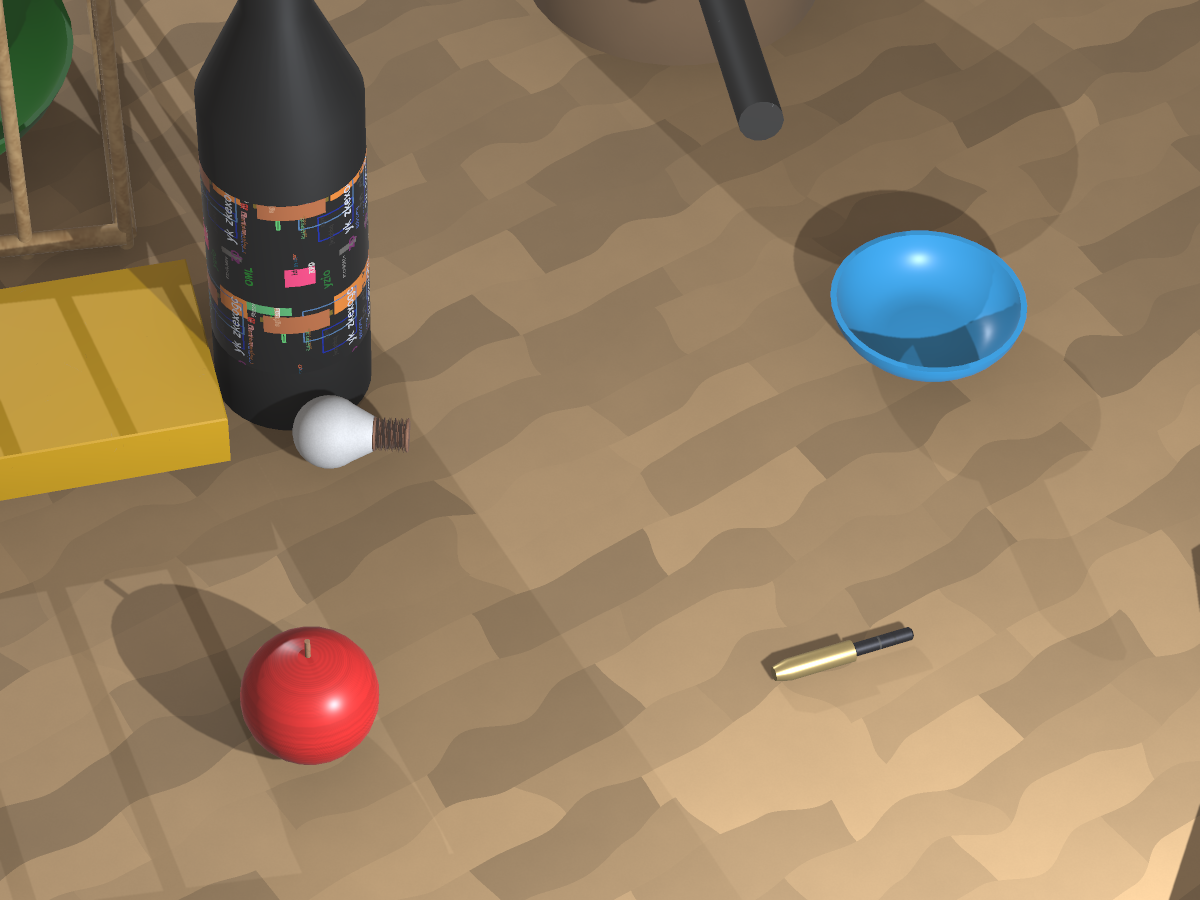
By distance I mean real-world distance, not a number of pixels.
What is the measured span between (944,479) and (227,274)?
0.35 meters

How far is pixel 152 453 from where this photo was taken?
5.323 feet

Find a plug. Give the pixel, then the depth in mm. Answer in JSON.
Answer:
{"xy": [835, 655], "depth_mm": 1563}

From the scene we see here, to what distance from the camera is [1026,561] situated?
1.62m

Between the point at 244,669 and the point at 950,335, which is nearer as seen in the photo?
the point at 244,669

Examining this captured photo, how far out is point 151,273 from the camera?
1.68 meters

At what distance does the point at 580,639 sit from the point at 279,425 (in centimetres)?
19.1

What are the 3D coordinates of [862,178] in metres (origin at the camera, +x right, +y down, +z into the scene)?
(0.136, -0.140, 1.784)

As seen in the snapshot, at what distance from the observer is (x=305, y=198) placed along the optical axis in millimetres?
1543

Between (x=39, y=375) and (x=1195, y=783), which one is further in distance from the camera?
(x=39, y=375)

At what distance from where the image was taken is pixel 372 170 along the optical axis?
69.93 inches

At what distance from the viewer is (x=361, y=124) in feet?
5.07

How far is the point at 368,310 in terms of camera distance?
164.0 centimetres

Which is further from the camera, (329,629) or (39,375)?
(39,375)

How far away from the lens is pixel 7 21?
180.8cm

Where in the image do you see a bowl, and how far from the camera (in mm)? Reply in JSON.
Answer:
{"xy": [928, 305], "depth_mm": 1719}

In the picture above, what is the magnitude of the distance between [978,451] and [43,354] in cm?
45.0

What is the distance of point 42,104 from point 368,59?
18.2cm

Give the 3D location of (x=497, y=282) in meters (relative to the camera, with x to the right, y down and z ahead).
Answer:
(-0.051, -0.084, 1.726)
